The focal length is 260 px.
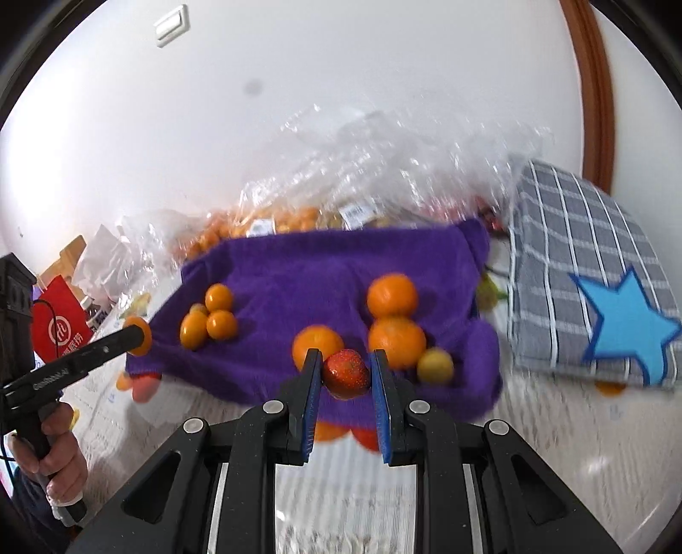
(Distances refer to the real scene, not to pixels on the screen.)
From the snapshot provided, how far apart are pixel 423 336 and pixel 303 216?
0.284 m

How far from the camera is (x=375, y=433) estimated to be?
6.25 inches

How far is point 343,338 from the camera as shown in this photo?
0.737 feet

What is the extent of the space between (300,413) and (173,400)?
0.210 meters

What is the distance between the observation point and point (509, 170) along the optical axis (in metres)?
0.236

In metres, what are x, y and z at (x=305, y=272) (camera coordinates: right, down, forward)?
(-0.048, -0.020, 0.317)

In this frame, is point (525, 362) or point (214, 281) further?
point (214, 281)

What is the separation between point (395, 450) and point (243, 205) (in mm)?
461

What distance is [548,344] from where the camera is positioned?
15.2 centimetres

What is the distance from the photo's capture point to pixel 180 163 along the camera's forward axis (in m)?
0.427

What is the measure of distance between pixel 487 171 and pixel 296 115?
287 millimetres

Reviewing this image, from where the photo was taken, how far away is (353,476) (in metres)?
0.137

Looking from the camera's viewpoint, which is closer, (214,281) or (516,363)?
(516,363)

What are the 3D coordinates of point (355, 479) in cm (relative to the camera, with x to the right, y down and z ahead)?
(0.6, 12.1, 13.5)

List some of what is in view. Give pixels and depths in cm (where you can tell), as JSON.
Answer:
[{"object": "red bag", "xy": [59, 328]}, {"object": "yellow fruit", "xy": [434, 365], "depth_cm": 16.3}, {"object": "blue star", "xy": [596, 290]}, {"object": "red strawberry-like fruit", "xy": [346, 374], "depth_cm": 10.5}]

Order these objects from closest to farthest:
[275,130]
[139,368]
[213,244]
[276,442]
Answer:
[276,442] → [139,368] → [275,130] → [213,244]

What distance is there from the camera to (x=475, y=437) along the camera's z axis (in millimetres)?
65

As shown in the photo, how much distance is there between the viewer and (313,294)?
28.2cm
